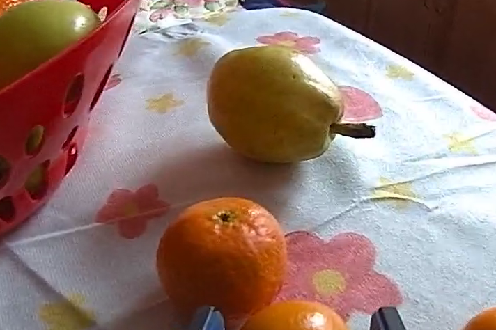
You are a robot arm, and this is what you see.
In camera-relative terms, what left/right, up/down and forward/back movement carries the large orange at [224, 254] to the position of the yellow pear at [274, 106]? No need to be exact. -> 12 mm to the right, then 59 mm up, then 56 mm forward
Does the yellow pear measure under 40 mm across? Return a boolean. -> False
